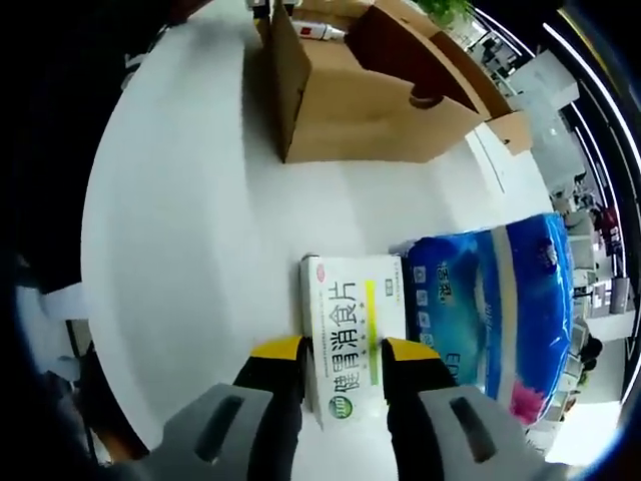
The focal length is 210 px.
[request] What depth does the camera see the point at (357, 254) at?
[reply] 6.3 in.
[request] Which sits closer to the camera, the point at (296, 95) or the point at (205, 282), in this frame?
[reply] The point at (296, 95).
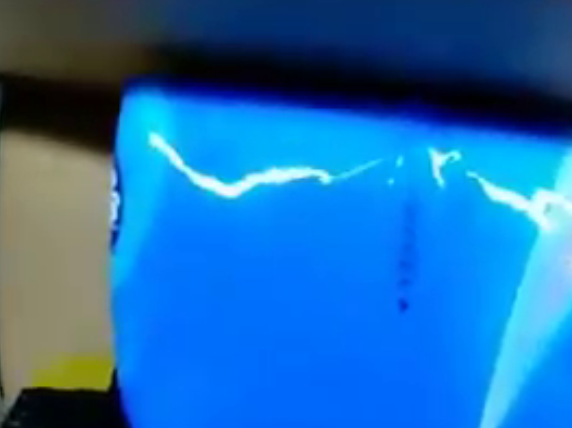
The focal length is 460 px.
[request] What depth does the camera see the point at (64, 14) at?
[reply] 2.1 in.
